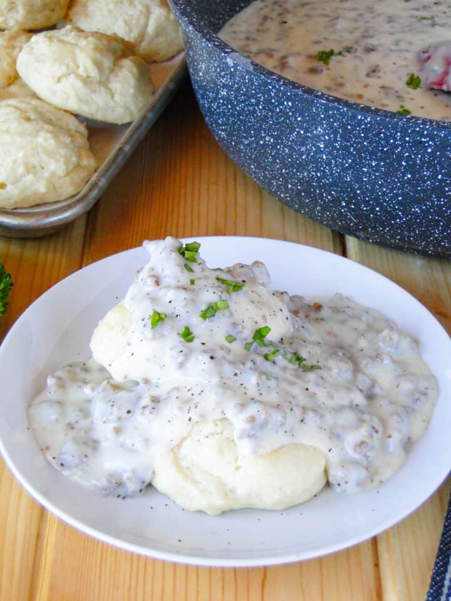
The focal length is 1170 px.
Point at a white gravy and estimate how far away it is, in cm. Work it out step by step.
Location: (238, 379)
Opposite edges: (32, 404), (430, 372)
Apparent span = sqrt((430 - 32)**2 + (404 - 372)**2) = 399 px
Actual span ~ 18.1 cm
Depth = focal length * actual span / apparent span = 1170 * 18.1 / 399 = 53.1 cm
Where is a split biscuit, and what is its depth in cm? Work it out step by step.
Location: (235, 474)
Opposite edges: (154, 468), (326, 477)
Apparent span = sqrt((326 - 154)**2 + (477 - 468)**2) = 172 px
Actual span ~ 7.4 cm
Depth = focal length * actual span / apparent span = 1170 * 7.4 / 172 = 50.3 cm
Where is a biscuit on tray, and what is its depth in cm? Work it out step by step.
Location: (87, 74)
Opposite edges: (20, 52), (150, 96)
Apparent span = sqrt((150 - 20)**2 + (96 - 52)**2) = 137 px
Actual span ~ 8.1 cm
Depth = focal length * actual span / apparent span = 1170 * 8.1 / 137 = 69.2 cm
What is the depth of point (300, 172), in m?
0.614
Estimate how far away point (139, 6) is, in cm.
77.0
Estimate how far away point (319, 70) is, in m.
0.691
